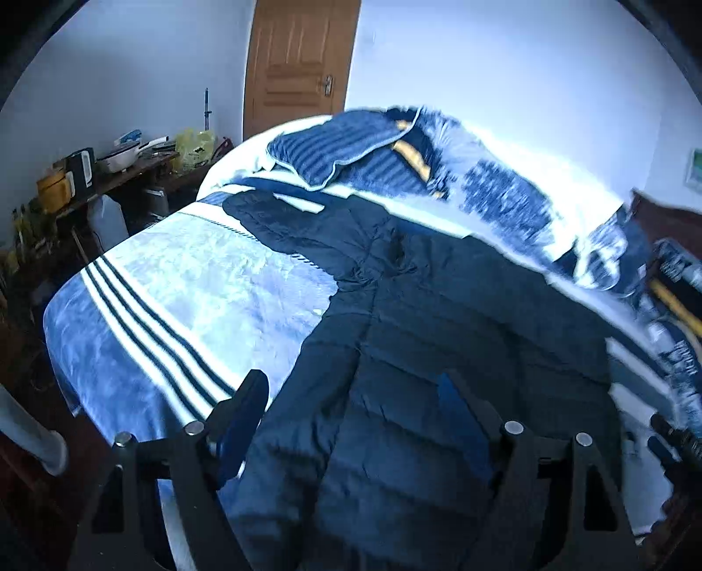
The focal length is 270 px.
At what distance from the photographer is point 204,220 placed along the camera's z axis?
54.9 cm

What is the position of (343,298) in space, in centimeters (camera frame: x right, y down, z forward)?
(-1.2, -0.6, 38.0)

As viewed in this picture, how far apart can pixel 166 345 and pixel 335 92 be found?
2.085 metres

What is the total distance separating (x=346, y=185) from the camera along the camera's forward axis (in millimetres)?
810

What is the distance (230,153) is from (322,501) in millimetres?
1055

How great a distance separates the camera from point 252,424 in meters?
0.084

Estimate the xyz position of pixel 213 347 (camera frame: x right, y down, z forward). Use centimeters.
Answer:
(-17.7, 5.8, 30.9)

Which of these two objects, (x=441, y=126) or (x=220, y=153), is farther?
(x=220, y=153)

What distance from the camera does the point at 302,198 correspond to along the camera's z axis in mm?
701

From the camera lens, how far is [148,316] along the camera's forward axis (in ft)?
1.049

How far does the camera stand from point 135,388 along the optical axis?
0.234 metres

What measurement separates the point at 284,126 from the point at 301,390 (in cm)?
99.0

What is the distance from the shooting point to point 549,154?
31.15 inches

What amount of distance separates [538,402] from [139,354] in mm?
520

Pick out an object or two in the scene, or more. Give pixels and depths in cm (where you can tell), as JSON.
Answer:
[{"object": "blue-and-white blanket", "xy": [175, 289], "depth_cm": 37.0}, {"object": "striped blue pillow", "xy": [338, 149], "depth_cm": 74.6}, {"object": "yellow container", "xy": [52, 187]}, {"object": "yellow bag", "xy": [195, 146], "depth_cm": 114.7}, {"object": "dark quilted jacket", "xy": [438, 316], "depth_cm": 35.7}, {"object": "low dark shelf", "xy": [131, 171]}]

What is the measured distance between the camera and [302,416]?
9.10 inches

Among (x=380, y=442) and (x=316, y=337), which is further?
(x=316, y=337)

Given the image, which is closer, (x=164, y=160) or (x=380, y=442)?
(x=380, y=442)
